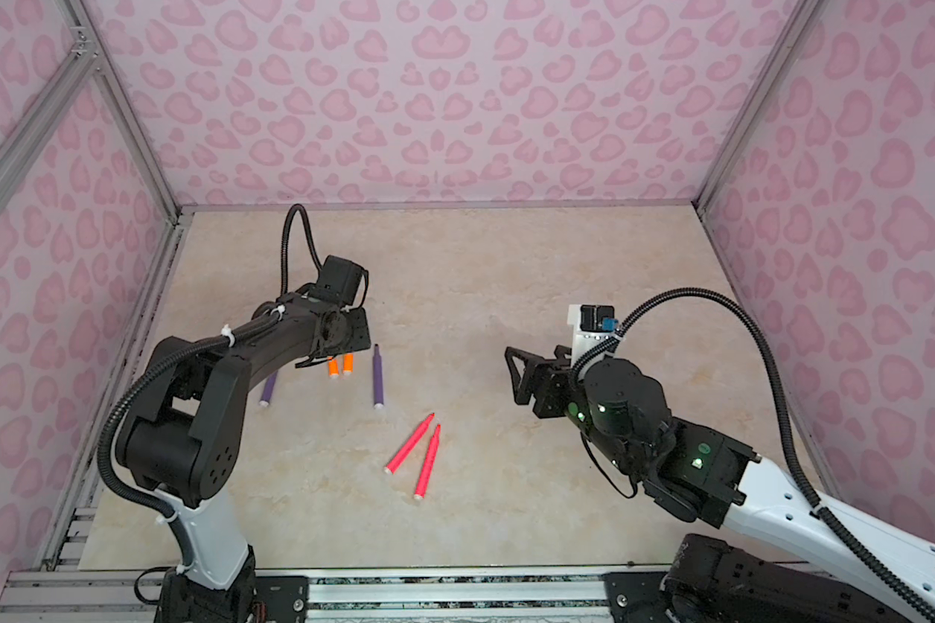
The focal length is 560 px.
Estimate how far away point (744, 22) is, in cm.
95.4
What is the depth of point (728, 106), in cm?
108.0
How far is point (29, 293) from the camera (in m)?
0.84
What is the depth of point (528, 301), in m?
1.07
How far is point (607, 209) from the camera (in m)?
1.24
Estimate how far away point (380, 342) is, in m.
1.01
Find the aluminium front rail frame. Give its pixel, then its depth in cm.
(471, 621), 73.9 cm
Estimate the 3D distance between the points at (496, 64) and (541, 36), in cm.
8.9
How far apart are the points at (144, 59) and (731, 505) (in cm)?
107.3
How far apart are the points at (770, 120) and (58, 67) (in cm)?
125.1
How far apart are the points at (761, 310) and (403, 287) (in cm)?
70.2
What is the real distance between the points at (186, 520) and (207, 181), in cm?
82.2
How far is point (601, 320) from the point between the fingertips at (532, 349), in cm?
13.9
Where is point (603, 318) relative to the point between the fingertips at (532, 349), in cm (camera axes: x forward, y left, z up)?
-11.6, -5.6, 5.6
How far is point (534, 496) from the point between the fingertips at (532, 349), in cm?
25.4
